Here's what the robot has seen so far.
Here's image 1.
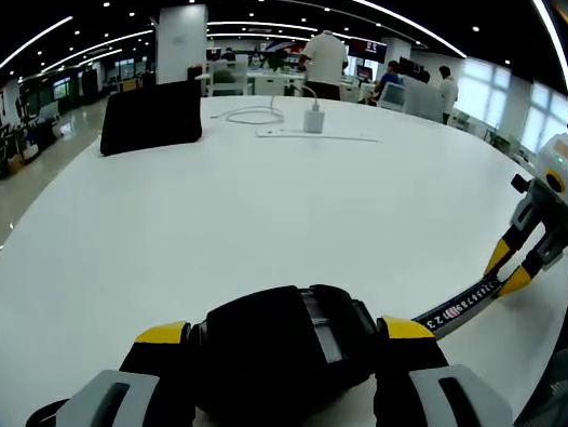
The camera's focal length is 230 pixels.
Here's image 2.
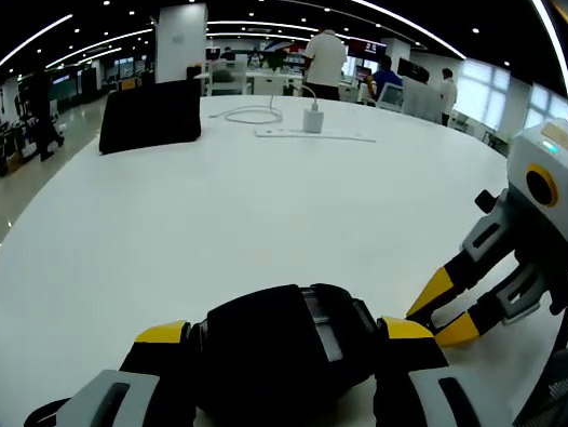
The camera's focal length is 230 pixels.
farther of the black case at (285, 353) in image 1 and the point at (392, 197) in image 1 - the point at (392, 197) in image 1
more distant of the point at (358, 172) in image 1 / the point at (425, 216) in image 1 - the point at (358, 172) in image 1
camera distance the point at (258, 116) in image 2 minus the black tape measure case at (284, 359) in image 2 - 542 millimeters
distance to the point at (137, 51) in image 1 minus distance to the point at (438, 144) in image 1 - 3102 millimeters
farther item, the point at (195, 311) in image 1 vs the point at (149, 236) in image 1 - the point at (149, 236) in image 1
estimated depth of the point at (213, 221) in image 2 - 231 millimeters
